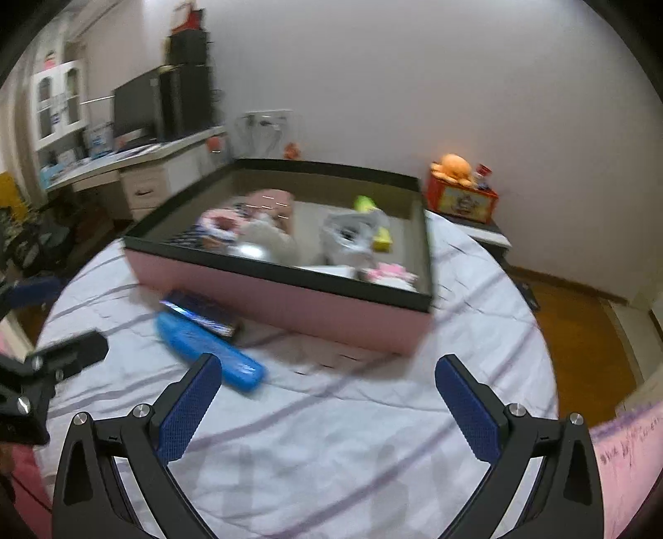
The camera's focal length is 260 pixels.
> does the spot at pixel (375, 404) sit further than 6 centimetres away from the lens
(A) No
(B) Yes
B
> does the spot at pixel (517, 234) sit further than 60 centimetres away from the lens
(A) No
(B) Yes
B
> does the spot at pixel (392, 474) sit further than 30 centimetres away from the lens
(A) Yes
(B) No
B
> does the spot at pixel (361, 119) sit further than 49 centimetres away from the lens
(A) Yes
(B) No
A
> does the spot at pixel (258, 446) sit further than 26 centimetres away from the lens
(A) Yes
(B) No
B
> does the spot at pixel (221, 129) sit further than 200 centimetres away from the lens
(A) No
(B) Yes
A
